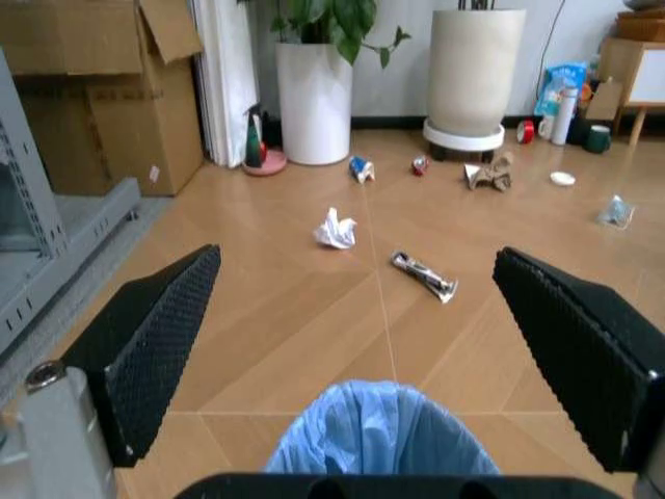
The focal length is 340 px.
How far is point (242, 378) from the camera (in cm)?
72.5
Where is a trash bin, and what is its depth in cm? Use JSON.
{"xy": [379, 430], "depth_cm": 37.9}
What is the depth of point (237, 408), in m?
0.674
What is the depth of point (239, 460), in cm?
59.6
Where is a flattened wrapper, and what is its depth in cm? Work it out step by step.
Position in the image: (425, 276)
Endpoints: (389, 258), (453, 294)
Span in the image = √((453 − 389)² + (294 − 258)²) = 73 px
True span ≈ 20.1 cm
Distance from the camera = focal length × true span ÷ span in the image = 340 × 20.1 ÷ 73 = 93.6 cm
